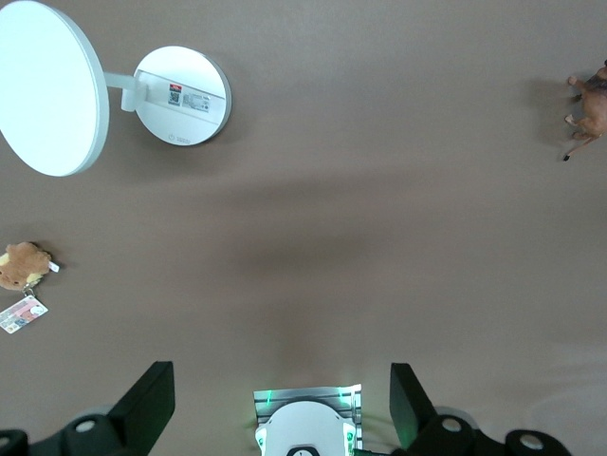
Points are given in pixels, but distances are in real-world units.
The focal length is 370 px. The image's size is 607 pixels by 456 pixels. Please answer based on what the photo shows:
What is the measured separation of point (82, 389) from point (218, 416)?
0.811ft

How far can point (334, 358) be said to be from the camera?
638 millimetres

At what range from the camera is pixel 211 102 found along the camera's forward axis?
462 mm

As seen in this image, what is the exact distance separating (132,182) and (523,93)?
554 millimetres

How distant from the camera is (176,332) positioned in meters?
0.614

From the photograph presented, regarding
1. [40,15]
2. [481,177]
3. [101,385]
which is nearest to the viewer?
[40,15]

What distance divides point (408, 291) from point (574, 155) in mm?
307

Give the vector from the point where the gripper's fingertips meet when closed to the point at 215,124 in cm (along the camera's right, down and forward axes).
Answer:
(-10.6, -19.9, 30.6)

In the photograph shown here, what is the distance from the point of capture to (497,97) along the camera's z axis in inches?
19.30

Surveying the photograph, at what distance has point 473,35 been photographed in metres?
0.464

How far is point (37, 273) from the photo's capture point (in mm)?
546

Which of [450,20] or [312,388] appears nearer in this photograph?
[450,20]

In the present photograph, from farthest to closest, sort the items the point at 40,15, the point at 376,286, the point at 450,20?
1. the point at 376,286
2. the point at 450,20
3. the point at 40,15

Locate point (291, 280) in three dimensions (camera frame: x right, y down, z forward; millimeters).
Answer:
(-24, 77, 583)

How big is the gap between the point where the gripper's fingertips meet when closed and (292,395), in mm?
555

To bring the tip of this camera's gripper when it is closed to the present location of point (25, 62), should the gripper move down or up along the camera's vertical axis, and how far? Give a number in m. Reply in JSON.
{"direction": "up", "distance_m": 0.180}

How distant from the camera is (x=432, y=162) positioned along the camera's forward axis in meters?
0.521

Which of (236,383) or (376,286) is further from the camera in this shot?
(236,383)

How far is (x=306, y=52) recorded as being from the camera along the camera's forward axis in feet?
1.536

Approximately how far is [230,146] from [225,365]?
37.6cm

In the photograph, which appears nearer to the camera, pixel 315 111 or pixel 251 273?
pixel 315 111

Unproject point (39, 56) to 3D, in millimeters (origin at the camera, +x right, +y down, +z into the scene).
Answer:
(-181, -119, 247)

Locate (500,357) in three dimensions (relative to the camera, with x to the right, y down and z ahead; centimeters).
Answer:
(34.2, 22.1, 64.3)

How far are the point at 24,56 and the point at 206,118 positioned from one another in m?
0.229

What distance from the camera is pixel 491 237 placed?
0.562 meters

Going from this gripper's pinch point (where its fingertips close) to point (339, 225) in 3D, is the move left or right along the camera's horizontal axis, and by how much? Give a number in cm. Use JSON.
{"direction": "right", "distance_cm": 5.9}

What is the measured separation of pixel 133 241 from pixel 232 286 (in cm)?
16.5
